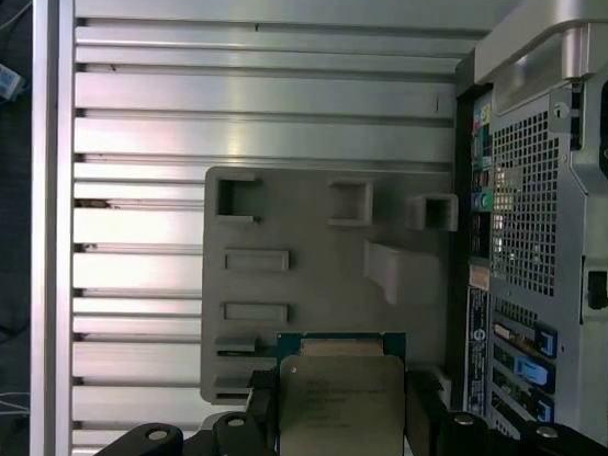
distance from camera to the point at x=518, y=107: 11 inches
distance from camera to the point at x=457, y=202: 13 inches
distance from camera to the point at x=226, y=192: 14 inches
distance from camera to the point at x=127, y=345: 15 inches
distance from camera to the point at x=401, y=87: 15 inches
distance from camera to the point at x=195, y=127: 15 inches
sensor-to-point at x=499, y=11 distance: 15 inches
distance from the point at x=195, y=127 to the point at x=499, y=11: 11 inches
